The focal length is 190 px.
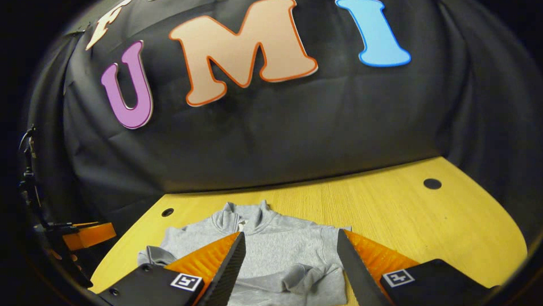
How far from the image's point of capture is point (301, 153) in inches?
19.43

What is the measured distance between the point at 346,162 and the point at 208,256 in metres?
0.470

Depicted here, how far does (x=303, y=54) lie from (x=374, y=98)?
0.234m

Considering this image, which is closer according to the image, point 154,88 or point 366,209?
point 366,209

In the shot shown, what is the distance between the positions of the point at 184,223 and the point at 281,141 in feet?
1.335

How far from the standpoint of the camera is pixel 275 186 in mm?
566

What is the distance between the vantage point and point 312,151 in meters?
0.489

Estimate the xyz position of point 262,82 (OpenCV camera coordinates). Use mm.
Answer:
(-28, -205, 442)

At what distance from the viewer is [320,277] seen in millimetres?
220

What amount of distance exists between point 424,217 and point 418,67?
492 mm

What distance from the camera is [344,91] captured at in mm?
425

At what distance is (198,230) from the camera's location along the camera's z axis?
431 millimetres

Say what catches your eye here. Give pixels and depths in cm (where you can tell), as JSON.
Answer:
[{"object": "sweatshirt", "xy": [284, 268]}, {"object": "table", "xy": [437, 228], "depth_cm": 22.9}]

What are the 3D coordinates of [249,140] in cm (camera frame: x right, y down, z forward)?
(-6.3, -3.9, 50.3)

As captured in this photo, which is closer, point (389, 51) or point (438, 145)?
point (389, 51)

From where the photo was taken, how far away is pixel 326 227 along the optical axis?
1.094 ft

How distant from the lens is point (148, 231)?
460 mm

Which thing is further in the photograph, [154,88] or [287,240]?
[154,88]
